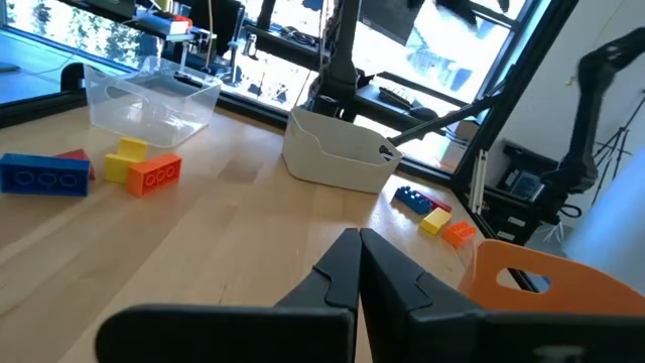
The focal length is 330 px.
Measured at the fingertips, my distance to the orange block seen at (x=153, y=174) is 34.5 centimeters.
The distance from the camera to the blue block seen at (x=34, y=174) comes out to 31.3 centimeters.
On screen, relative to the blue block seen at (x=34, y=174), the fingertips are lower.
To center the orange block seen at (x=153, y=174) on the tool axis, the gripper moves 21.3 centimeters left and 6.4 centimeters down.
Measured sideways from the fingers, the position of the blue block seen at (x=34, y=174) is 29.4 centimeters left.
